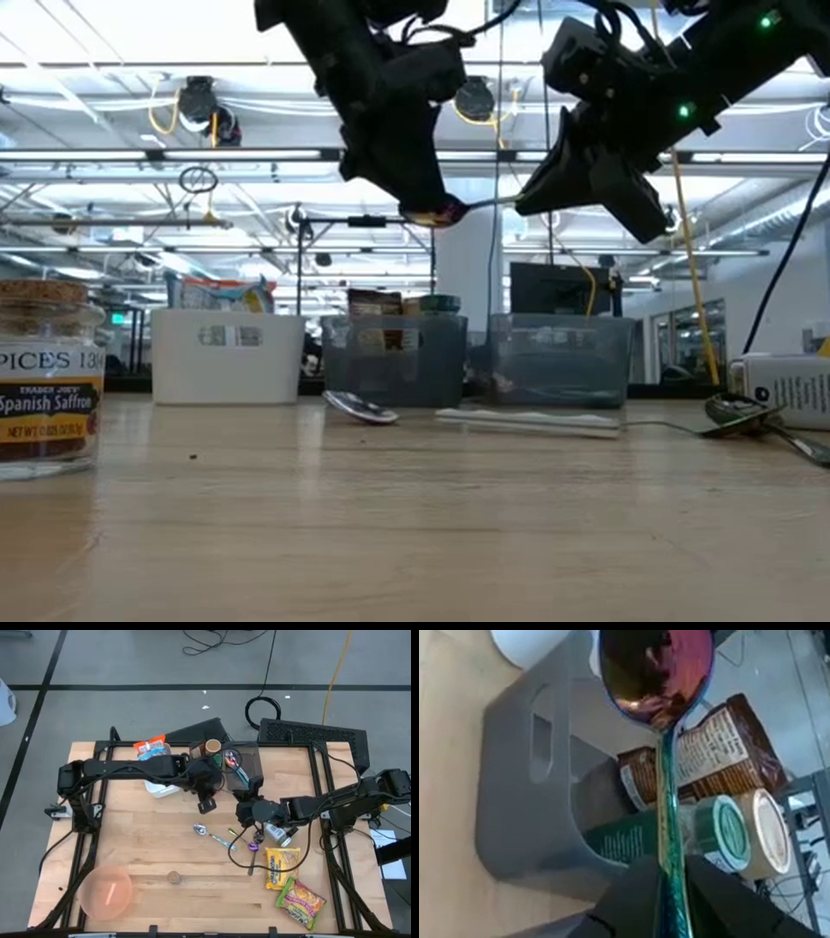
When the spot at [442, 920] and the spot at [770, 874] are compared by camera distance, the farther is the spot at [770, 874].
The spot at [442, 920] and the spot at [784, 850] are 0.219 meters apart.
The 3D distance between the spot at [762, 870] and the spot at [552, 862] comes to 0.140 meters.
